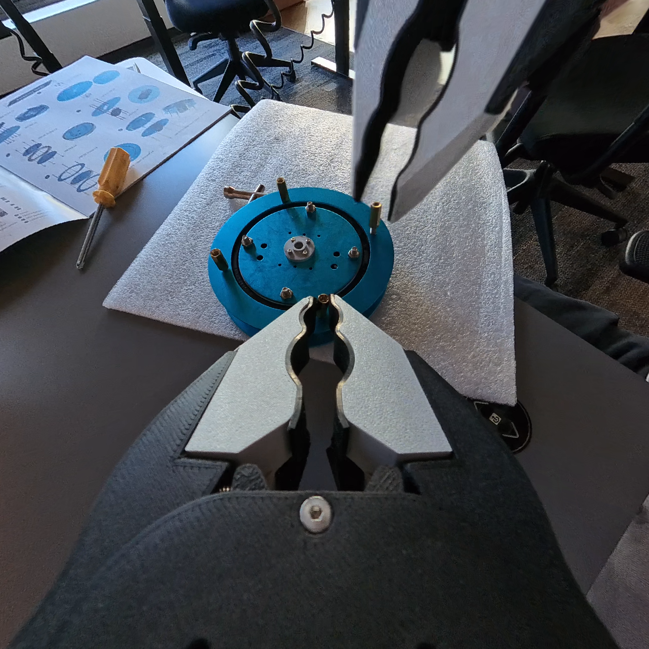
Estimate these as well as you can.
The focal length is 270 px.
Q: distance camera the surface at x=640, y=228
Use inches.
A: 41.1 in
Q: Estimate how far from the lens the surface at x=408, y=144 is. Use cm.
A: 26.9 cm
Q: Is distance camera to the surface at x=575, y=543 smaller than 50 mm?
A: No
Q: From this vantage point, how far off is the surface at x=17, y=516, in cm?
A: 14.7 cm
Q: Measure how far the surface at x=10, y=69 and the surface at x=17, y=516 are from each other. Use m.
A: 3.311 m
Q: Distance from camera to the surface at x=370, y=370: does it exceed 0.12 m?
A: No
